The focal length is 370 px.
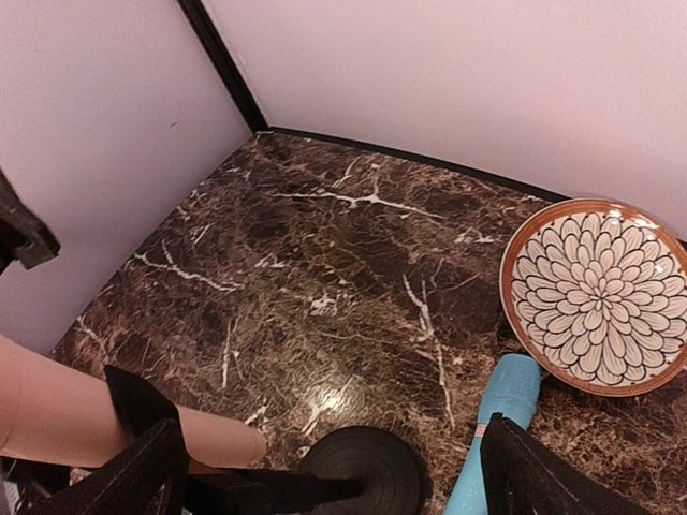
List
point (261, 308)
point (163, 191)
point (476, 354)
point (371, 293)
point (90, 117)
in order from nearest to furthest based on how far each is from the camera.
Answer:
point (476, 354) → point (371, 293) → point (261, 308) → point (90, 117) → point (163, 191)

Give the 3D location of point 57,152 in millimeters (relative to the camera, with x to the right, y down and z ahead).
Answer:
(-460, -176, 476)

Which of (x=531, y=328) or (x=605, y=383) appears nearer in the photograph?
(x=605, y=383)

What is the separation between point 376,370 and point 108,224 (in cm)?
55.2

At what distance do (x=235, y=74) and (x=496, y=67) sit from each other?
1.692ft

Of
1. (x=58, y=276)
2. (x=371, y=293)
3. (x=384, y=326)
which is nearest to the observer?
(x=384, y=326)

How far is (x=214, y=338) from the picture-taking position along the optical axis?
0.420 meters

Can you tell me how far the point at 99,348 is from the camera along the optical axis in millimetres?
480

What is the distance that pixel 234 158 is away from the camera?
67.5 cm

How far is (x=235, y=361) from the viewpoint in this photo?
0.390m

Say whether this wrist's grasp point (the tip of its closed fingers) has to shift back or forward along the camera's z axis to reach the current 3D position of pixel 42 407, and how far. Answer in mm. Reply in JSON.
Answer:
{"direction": "back", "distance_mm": 19}

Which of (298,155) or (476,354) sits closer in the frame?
(476,354)

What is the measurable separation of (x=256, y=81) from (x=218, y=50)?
0.099 metres

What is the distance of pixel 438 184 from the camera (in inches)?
17.80

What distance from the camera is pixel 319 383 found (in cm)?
34.2

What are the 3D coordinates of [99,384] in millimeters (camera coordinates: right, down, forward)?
(-78, 42, 101)

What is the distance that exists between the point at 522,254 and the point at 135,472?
1.137 feet

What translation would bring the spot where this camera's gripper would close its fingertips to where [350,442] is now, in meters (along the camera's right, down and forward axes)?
(0.014, 0.105, 0.193)

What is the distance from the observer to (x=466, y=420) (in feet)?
0.905

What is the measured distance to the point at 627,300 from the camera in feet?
0.877

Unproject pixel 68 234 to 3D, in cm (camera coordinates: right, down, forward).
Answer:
(-47.2, -4.3, 53.7)

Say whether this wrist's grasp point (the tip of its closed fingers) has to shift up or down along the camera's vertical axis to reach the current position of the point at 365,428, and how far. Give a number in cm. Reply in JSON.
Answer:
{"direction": "down", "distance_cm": 9.4}

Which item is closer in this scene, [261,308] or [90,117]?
[261,308]

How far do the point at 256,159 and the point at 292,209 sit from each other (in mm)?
186

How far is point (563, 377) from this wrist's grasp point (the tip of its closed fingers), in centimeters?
22.6

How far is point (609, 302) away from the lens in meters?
0.275

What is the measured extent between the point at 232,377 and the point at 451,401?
230mm
